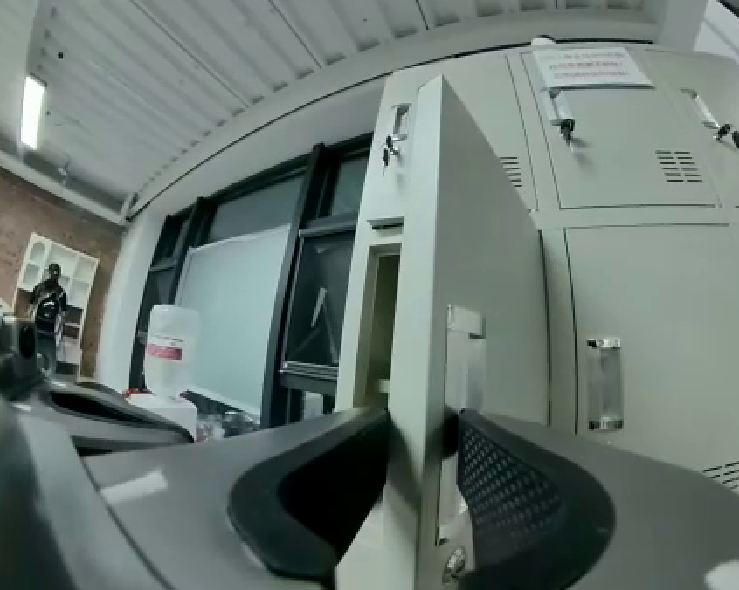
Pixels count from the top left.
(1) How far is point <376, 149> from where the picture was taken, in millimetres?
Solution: 477 mm
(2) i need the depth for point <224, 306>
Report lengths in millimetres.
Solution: 1972 mm
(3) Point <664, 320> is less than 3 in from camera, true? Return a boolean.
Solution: false
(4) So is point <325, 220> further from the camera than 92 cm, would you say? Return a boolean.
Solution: true
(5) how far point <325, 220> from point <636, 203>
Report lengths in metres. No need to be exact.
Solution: 1.45 m
